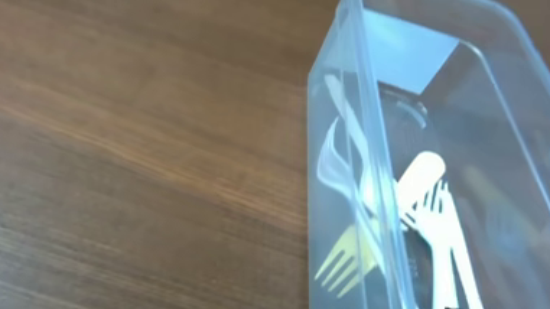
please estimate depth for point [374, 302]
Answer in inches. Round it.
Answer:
About 7 in
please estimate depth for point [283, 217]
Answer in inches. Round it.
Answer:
About 12 in
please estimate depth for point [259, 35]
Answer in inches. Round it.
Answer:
About 17 in
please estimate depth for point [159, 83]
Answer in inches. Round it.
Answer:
About 13 in
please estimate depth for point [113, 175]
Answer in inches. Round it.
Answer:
About 11 in
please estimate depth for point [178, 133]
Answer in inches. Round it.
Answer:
About 12 in
